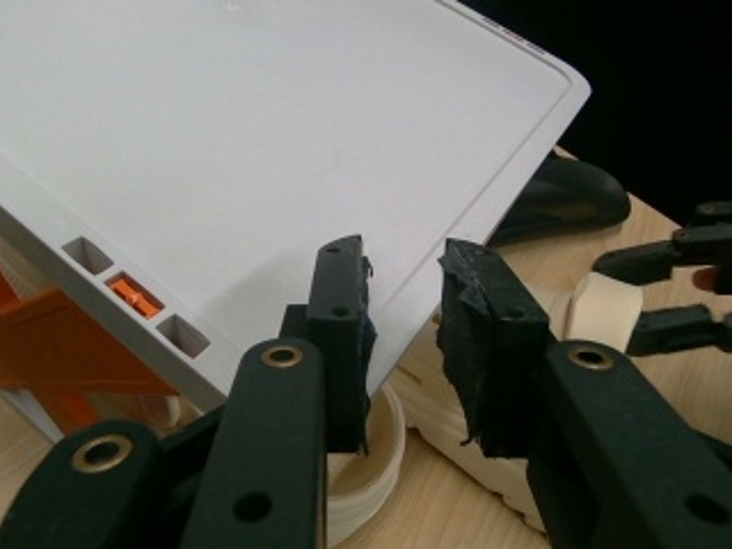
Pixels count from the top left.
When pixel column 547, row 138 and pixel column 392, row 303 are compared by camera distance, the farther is pixel column 547, row 138.
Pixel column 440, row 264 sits 106 mm from the camera.
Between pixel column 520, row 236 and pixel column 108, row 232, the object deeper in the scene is pixel column 520, row 236.
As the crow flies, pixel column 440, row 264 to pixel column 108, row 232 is 72 mm.
